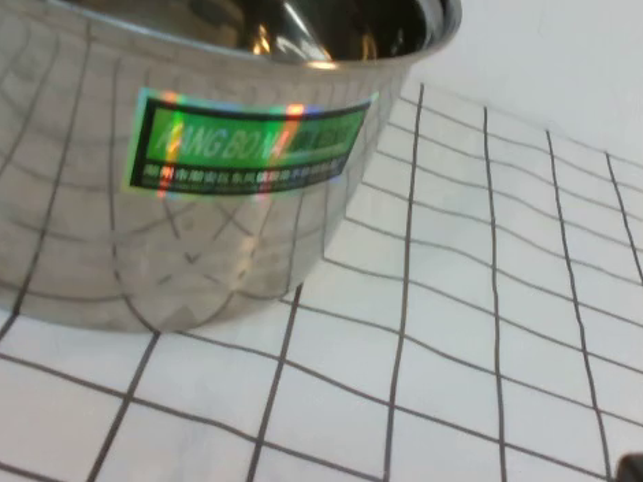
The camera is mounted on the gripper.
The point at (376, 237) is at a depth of 40.9 cm.
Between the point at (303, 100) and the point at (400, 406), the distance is 13.5 cm.
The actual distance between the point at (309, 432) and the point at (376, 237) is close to 13.7 cm.
